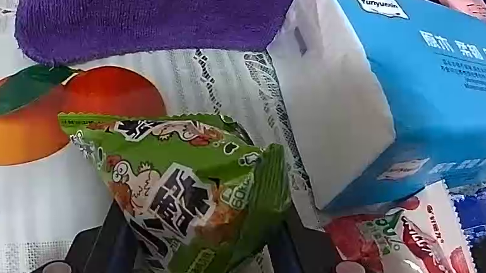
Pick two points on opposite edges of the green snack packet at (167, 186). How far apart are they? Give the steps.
Actual size ≈ 3.7 cm
Endpoints: (123, 213), (248, 137)
Size in the image = √((248 - 123)² + (213 - 137)²) = 146 px
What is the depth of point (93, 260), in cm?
8.3
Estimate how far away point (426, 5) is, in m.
0.167
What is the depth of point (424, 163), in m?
0.132
